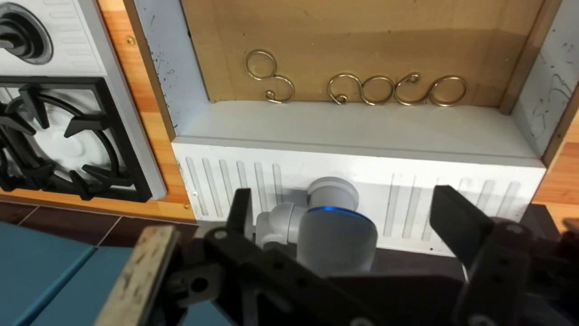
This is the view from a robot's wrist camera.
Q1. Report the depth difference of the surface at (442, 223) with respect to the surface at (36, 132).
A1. Approximately -17.1 centimetres.

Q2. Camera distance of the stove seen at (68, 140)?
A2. Approximately 33.0 centimetres.

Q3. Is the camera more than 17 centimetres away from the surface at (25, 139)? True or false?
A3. True.

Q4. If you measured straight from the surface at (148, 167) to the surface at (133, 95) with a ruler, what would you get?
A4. Approximately 7.5 centimetres.

